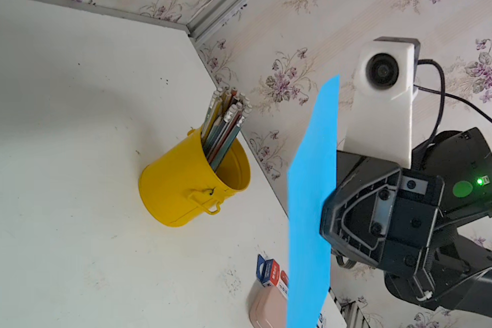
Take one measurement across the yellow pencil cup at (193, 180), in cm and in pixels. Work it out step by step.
Physical size ≈ 14.4 cm
Edges: (152, 214), (239, 143)
Size in the image = √((239 - 152)² + (214 - 143)²) = 112 px
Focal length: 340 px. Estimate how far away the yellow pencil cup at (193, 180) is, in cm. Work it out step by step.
Depth = focal length · physical size / size in the image = 340 · 14.4 / 112 = 43.7 cm
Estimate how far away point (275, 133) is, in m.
0.827
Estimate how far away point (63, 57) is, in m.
0.429
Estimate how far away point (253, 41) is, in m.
0.781
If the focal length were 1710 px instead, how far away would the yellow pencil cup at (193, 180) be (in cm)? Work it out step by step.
Depth = focal length · physical size / size in the image = 1710 · 14.4 / 112 = 219.9 cm
